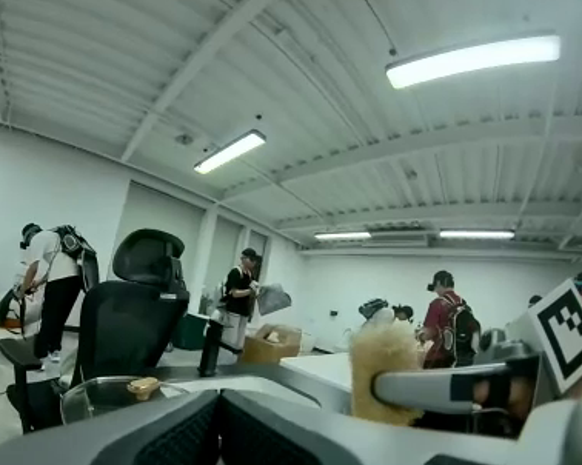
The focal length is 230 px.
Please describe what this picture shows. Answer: The picture shows a wide-angle view of a white-walled room in which several people wearing backpacks are standing, with an office chair, a cardboard box and a fuzzy tan object in the foreground or middle of the scene.
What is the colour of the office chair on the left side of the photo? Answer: The office chair is black.
Tell me which of the spot at [307, 313] and the spot at [90, 407] sits nearer to the lens. Answer: the spot at [90, 407]
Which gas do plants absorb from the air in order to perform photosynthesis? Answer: Carbon dioxide.
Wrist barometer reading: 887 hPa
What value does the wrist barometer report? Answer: 887 hPa.
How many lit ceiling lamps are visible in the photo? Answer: Four lamps.
What's the depth of the spot at [196, 328] in this frame? No need to be exact. Answer: 3.2 m
The lid at [113, 391] is it farther from camera than the spot at [350, 217]? Answer: no
